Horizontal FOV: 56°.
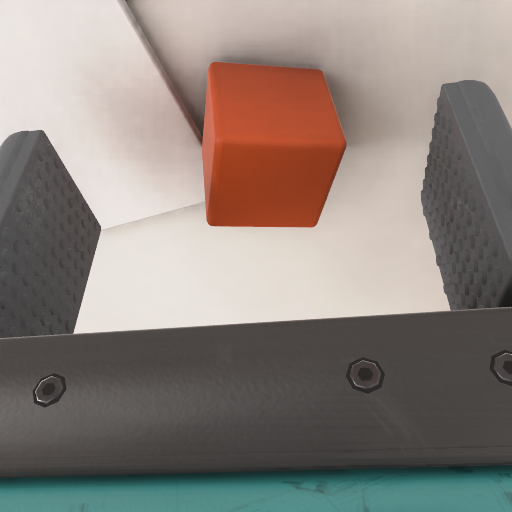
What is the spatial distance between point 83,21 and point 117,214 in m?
0.075

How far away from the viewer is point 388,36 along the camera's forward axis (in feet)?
0.443

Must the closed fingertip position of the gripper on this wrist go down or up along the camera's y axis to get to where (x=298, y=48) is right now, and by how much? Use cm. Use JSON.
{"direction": "up", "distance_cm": 3.5}

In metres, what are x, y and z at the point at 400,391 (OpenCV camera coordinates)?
(0.018, 0.017, 0.061)

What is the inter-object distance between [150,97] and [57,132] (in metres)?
0.035

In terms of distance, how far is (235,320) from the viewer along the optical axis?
0.261 meters

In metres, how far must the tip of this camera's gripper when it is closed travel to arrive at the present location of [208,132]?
0.016

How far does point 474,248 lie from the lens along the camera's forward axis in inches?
3.74

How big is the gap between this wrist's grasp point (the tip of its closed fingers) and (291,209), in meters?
0.020

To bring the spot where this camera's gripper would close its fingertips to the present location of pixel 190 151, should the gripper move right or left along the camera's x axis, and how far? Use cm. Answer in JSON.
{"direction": "left", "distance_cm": 1.9}

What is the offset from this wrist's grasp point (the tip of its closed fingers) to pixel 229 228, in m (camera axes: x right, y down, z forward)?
(-0.008, 0.013, 0.072)

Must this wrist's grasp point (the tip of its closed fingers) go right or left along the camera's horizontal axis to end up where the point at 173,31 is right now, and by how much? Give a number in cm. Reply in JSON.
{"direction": "left", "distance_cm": 2.0}

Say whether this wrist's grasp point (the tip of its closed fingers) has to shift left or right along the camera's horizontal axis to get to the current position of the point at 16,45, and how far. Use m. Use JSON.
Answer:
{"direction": "left", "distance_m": 0.063}

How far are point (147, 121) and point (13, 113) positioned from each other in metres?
0.041

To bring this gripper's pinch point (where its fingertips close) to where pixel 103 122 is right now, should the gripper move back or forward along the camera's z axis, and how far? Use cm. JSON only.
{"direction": "forward", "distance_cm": 2.5}

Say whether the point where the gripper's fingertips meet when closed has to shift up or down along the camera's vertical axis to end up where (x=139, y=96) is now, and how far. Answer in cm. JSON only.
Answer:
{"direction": "up", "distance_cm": 2.4}

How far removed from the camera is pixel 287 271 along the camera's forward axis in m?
0.224

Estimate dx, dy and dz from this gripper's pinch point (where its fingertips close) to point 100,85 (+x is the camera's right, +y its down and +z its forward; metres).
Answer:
(-0.043, -0.026, 0.014)

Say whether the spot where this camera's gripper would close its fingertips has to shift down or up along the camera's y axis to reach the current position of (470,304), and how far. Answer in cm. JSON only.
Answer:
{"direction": "down", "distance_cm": 3.4}

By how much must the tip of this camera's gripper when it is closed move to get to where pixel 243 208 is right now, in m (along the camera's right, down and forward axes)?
(-0.001, 0.010, 0.008)
